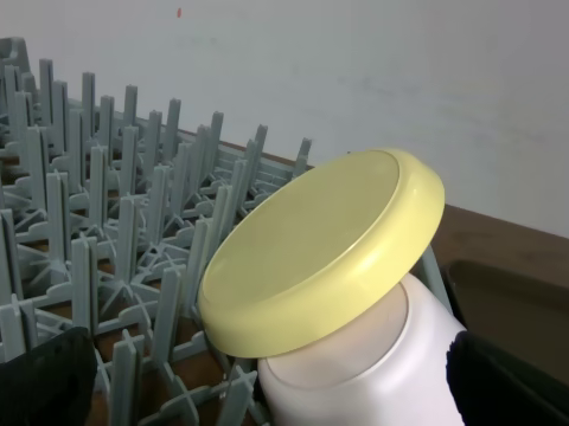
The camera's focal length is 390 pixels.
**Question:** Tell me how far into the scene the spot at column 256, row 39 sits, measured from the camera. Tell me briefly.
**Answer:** Around 53 centimeters.

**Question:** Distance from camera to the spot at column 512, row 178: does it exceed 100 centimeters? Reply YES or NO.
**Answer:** NO.

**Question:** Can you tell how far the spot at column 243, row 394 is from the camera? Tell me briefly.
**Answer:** That's 17 centimeters.

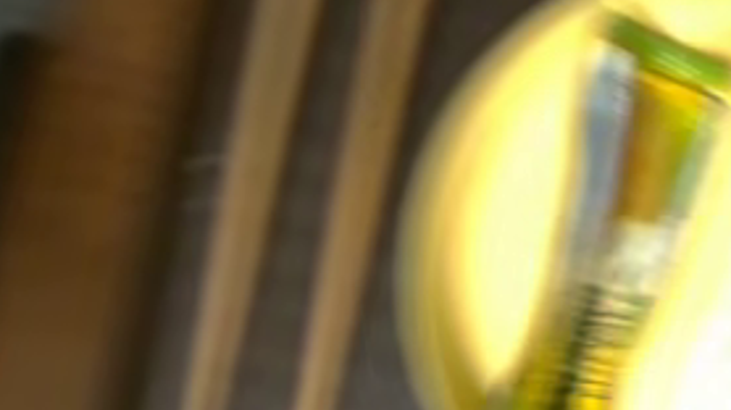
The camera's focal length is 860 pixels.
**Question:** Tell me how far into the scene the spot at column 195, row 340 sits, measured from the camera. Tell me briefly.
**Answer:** Around 31 centimeters.

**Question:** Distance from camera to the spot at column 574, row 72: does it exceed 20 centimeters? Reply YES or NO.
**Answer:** YES.

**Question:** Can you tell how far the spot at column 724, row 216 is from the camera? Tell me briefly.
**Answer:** That's 24 centimeters.

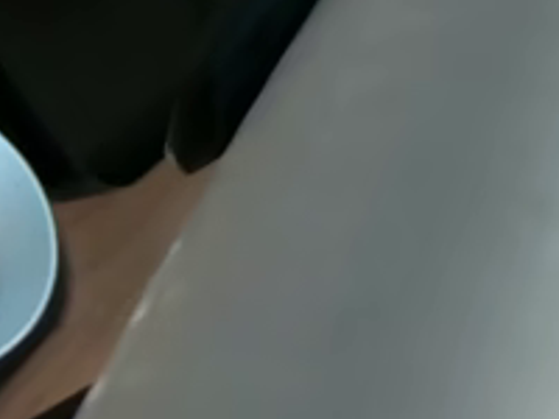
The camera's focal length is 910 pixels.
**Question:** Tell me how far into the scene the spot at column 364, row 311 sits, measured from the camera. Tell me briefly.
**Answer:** Around 7 centimeters.

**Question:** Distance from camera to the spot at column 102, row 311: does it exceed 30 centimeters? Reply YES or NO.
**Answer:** YES.

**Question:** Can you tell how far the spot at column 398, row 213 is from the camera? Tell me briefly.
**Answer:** That's 7 centimeters.

